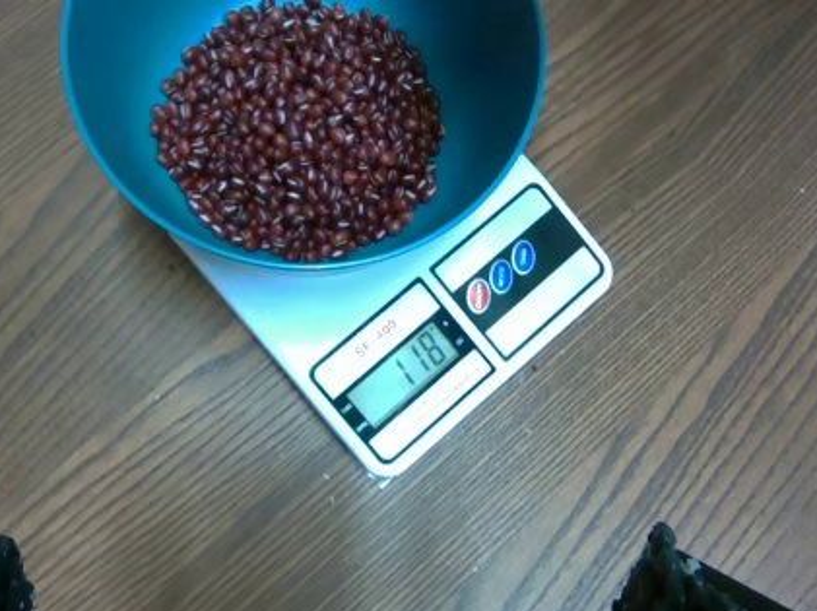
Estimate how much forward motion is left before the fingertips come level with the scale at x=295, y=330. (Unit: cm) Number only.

18.6

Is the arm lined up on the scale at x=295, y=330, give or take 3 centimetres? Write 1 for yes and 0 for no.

0

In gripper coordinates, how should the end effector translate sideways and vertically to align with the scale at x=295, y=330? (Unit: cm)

left by 1.9, then down by 4.4

